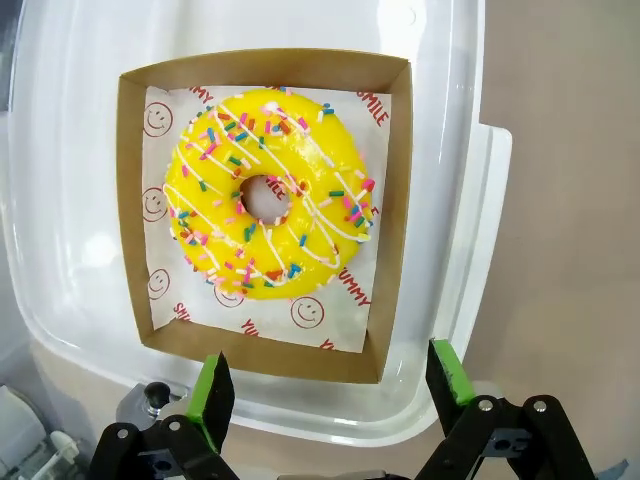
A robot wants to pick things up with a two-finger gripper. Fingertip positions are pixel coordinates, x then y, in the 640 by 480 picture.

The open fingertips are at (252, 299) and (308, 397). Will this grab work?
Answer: Yes

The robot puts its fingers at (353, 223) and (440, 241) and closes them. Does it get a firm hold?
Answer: No

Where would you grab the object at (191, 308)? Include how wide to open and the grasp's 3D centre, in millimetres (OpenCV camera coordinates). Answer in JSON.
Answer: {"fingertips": [[219, 297], [223, 375]], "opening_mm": 52, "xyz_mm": [-54, 52, 192]}

